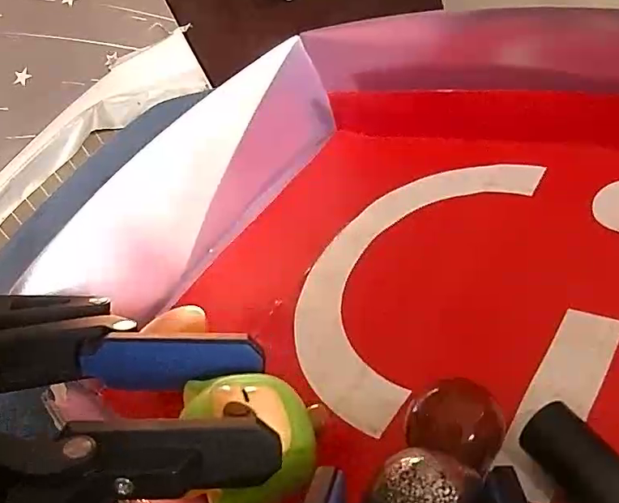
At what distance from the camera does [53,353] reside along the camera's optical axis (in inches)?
5.85

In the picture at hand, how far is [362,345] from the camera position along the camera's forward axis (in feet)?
0.566

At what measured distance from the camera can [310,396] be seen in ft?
0.544

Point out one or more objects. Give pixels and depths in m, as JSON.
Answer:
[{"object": "small glitter bottle", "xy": [420, 497], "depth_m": 0.097}, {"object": "toy", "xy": [300, 457], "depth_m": 0.128}, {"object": "dark red ball", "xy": [457, 420], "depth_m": 0.113}]

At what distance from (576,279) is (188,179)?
0.625 feet

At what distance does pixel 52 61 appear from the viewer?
0.657 meters

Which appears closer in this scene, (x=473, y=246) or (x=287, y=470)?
(x=287, y=470)

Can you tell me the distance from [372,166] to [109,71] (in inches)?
25.40

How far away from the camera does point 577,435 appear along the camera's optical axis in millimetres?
99

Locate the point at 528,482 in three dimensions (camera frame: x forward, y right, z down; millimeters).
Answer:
(110, 56, 60)

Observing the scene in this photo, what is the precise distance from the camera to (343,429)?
0.492ft

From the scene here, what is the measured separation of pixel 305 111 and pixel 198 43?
0.700 metres

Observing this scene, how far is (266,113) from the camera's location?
27.9 centimetres

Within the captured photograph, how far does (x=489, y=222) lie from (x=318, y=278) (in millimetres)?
74

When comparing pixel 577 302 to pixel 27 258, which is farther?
pixel 27 258

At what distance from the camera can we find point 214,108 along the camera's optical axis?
10.17 inches

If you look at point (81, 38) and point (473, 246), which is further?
point (81, 38)

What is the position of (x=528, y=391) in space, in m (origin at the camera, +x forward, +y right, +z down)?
(0.131, 0.064, 0.040)
